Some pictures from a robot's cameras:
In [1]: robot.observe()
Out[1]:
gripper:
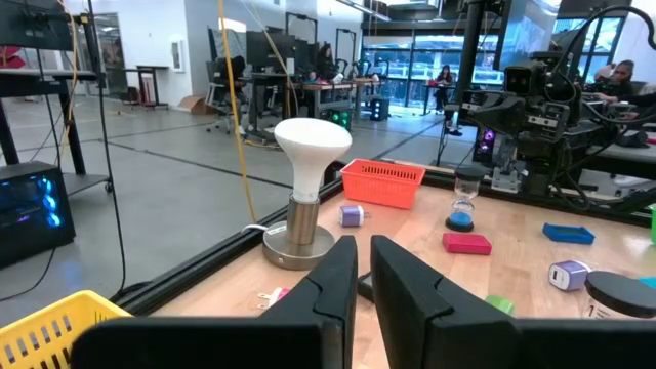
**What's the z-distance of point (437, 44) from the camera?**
474 centimetres

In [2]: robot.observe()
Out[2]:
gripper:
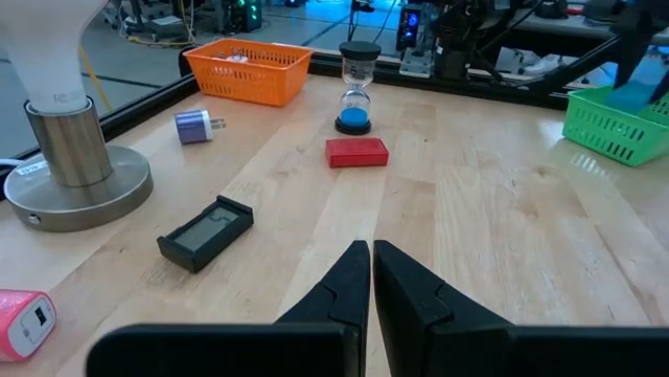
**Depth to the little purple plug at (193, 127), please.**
36 centimetres

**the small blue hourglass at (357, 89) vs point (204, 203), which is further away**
The small blue hourglass at (357, 89)

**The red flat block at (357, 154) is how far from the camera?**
34 centimetres

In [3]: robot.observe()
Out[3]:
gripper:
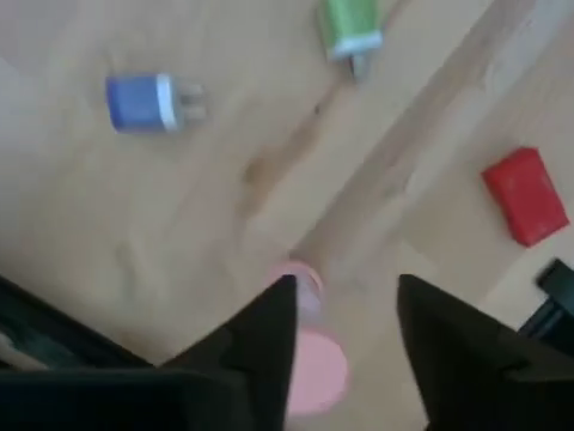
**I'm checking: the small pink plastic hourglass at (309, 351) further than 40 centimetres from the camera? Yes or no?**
No

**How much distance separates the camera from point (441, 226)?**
26 centimetres

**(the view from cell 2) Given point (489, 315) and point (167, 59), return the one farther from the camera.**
Point (167, 59)

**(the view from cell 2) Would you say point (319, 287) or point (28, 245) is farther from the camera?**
Point (28, 245)

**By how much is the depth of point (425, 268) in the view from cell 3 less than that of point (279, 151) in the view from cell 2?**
10 centimetres

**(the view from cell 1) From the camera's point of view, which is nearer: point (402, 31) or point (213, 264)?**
Point (213, 264)

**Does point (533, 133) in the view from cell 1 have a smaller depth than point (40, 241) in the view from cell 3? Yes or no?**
No

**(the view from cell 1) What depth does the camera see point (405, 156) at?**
333 centimetres

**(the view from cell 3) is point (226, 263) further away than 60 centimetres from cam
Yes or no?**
No

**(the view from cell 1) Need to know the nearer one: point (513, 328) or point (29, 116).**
Point (513, 328)

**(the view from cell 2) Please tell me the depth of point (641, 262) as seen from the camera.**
26 centimetres

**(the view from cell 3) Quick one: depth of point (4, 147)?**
24 centimetres

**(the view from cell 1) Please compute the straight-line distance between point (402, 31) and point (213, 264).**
521 centimetres

